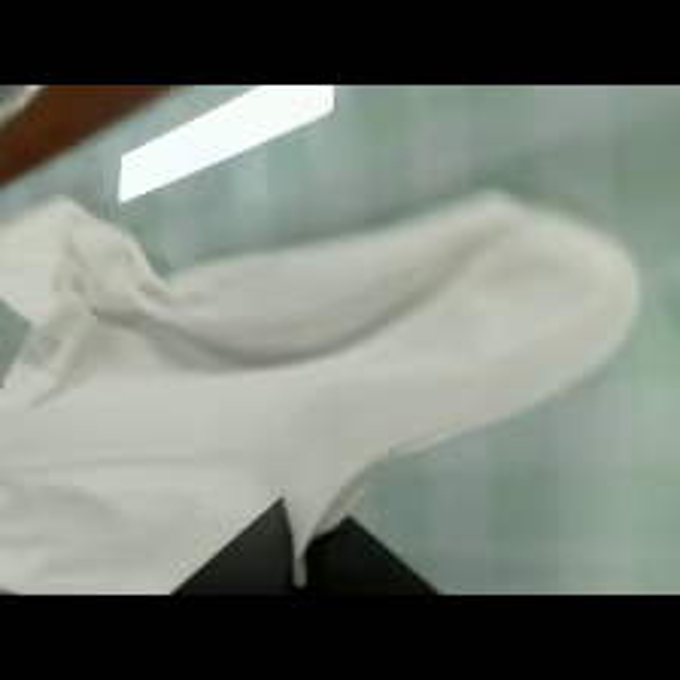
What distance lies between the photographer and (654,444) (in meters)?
0.356

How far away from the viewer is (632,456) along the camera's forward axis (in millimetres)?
362

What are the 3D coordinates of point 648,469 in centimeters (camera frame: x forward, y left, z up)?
(35.8, -18.1, -4.7)

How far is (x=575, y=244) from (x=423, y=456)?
0.496 feet

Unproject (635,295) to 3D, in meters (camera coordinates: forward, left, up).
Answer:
(0.359, -0.175, 0.042)

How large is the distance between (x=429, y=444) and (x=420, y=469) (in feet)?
0.067

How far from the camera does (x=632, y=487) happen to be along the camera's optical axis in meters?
0.362

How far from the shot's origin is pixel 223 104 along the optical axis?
526 mm

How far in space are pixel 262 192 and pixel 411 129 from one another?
4.83 inches

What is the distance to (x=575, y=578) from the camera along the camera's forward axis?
0.380 metres

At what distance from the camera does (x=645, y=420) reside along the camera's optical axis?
358 mm

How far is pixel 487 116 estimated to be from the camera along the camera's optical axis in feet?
1.284

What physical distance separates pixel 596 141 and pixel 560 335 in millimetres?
101

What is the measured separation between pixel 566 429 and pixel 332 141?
23.6 cm

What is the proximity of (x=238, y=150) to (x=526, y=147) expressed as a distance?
221 mm

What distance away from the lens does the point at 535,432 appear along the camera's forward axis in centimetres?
39.1

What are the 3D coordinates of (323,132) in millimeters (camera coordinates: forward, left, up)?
(464, -19, 164)

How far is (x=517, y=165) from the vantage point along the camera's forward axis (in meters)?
0.385
